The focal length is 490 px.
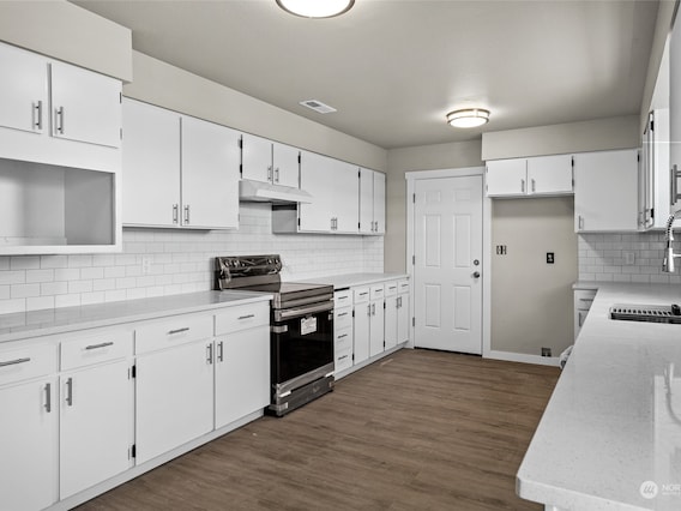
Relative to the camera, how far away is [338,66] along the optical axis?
339cm

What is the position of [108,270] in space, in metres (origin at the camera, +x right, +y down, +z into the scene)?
(-1.49, 0.10, 3.15)

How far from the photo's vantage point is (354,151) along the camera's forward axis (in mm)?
5589

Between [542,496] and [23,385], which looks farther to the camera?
[23,385]

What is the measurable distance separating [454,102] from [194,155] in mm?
2239

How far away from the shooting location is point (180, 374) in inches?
117

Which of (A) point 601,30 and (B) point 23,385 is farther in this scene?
(A) point 601,30

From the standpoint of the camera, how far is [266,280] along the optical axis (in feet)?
14.4

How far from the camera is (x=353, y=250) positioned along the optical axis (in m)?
6.01

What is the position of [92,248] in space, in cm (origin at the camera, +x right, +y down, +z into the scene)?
(-134, -4, 266)

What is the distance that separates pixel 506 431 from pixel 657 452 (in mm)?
2743

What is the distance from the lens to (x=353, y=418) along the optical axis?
3706 mm

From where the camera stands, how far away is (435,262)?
6020mm

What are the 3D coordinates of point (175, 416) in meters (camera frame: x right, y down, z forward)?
(-0.99, 0.97, 2.94)

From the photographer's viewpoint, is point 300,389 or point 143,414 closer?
point 143,414

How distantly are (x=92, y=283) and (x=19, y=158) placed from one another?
963 millimetres

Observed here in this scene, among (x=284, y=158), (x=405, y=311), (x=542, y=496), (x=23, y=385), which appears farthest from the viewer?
(x=405, y=311)

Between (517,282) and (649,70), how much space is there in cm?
274

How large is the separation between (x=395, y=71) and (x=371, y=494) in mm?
2741

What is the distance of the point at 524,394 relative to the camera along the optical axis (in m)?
4.28

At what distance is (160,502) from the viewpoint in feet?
8.25

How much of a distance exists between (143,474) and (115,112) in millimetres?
2060

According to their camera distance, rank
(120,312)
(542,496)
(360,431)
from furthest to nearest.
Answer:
(360,431)
(120,312)
(542,496)
